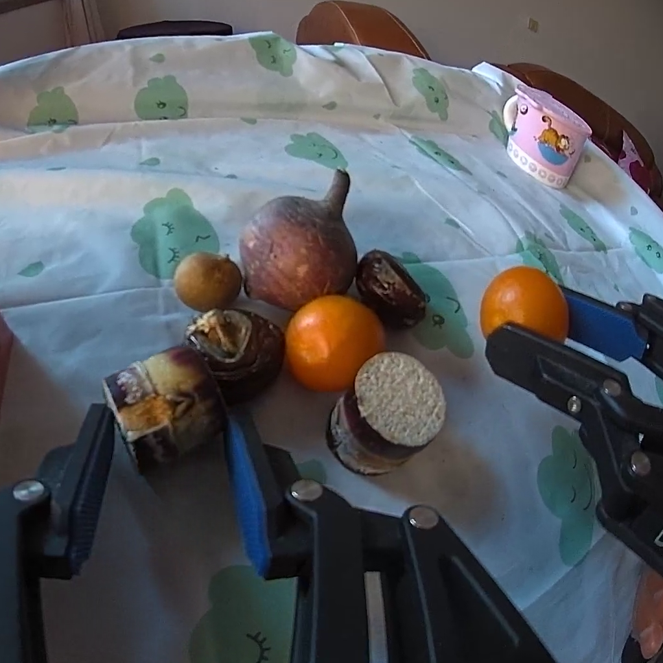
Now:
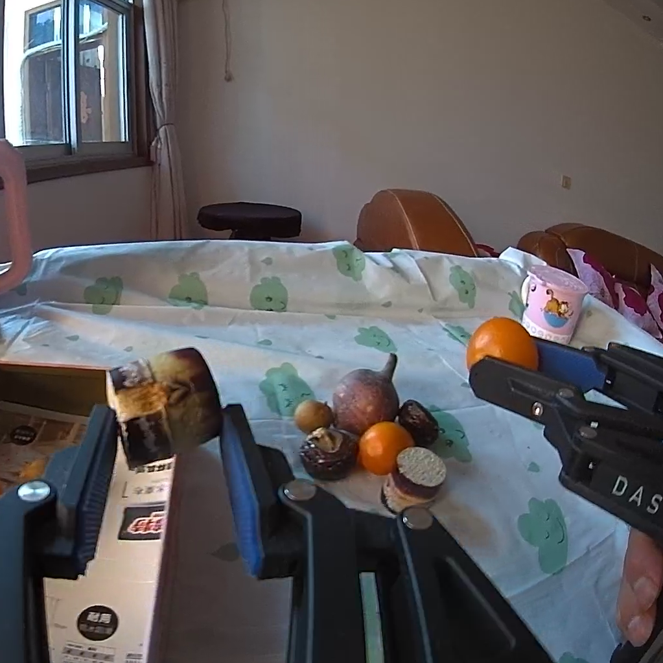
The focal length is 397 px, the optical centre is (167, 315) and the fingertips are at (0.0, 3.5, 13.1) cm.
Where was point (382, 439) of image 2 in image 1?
[327, 333]
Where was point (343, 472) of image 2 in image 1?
[260, 387]
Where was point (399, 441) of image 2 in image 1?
[359, 337]
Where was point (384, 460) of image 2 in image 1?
[332, 372]
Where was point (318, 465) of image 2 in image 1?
[212, 377]
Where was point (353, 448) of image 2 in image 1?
[274, 348]
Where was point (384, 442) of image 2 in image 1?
[332, 338]
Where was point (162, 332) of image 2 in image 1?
[7, 173]
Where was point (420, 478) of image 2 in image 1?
[401, 427]
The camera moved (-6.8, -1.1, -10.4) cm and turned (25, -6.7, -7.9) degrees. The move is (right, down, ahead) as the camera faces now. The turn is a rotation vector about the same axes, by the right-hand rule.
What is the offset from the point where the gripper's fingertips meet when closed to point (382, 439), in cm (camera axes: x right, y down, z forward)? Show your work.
In image 1: (327, 333)
Lens distortion: too large to triangulate
Depth ≈ 20.3 cm
Right of the camera ≈ 12.7 cm
Down from the camera ≈ 7.4 cm
Offset = (right, down, depth) − fingertips = (12.7, 7.4, 20.3) − (0.0, 3.5, 13.1) = (12.7, 3.9, 7.2) cm
Between the fingers? no
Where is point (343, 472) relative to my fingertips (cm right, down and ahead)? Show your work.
In image 1: (260, 387)
Lens distortion: too large to triangulate
Depth ≈ 20.6 cm
Right of the camera ≈ 10.5 cm
Down from the camera ≈ 9.3 cm
Offset = (right, down, depth) − fingertips = (10.5, 9.3, 20.6) − (0.0, 3.5, 13.1) = (10.5, 5.8, 7.5) cm
Between the fingers? no
